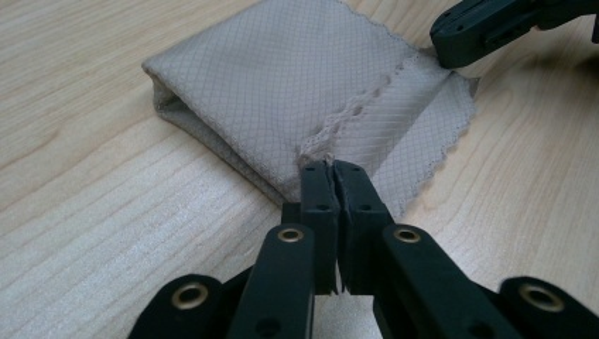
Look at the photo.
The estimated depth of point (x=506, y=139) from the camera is 15.7 cm.
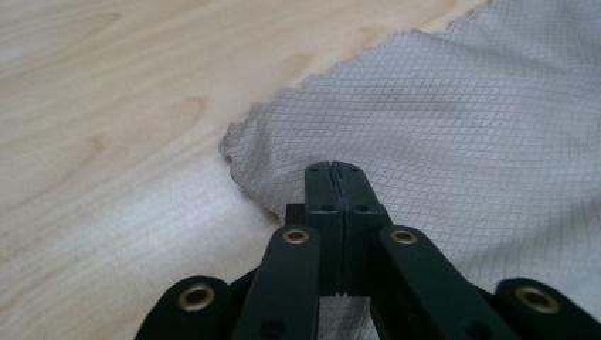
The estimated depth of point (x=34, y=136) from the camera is 12.1 cm.
